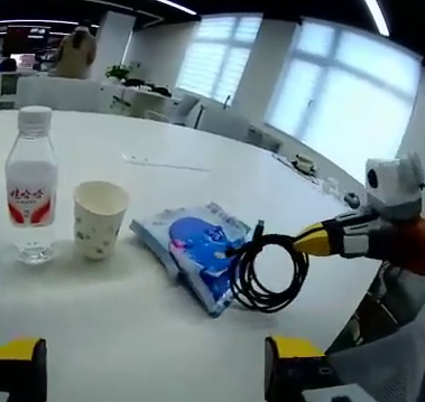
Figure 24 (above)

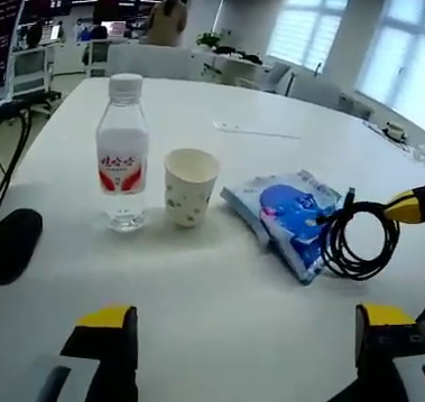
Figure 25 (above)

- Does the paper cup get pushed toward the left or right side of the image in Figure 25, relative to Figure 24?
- Right.
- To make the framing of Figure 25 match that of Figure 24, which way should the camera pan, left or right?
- Right.
